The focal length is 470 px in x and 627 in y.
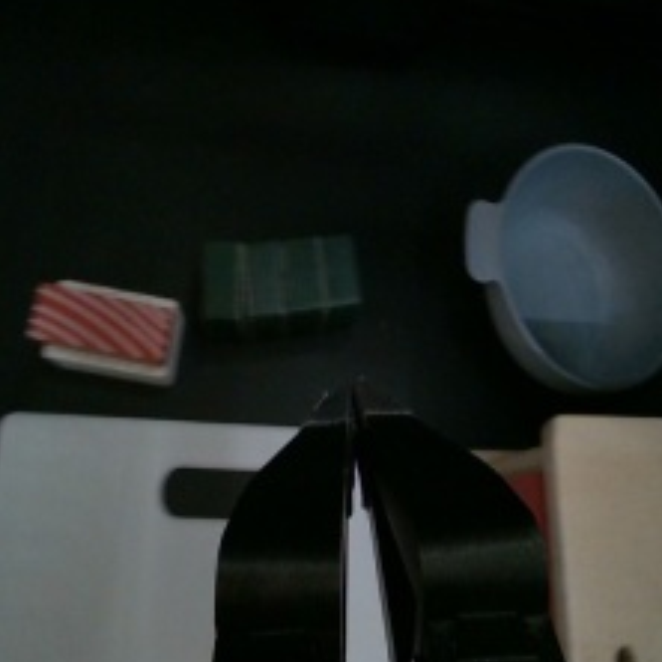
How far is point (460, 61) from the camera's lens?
1.263 feet

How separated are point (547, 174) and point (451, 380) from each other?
0.407 feet

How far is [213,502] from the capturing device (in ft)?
0.930

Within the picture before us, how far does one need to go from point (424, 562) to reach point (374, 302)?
25.8 cm

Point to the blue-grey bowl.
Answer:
(582, 257)

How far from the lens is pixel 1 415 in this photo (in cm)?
28.3

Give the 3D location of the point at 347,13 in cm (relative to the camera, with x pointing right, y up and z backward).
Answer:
(1.2, 18.1, -35.9)

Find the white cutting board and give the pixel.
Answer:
[114,550]

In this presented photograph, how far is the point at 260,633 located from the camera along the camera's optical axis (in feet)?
0.226

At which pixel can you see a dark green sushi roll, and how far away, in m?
(275, 281), 0.289 m

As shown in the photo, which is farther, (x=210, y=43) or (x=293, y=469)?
(x=210, y=43)

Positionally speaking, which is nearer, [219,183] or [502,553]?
[502,553]

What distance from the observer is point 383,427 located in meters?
0.108

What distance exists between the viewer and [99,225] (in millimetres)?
320

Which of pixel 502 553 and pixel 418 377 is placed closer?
pixel 502 553

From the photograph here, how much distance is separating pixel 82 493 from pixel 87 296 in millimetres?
90

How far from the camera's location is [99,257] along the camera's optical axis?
12.35 inches

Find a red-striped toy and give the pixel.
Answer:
(105, 329)

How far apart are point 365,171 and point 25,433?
0.263m

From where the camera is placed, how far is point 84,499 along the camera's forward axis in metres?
0.276

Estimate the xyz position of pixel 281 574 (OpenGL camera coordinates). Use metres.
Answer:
(-0.007, -0.028, -0.070)
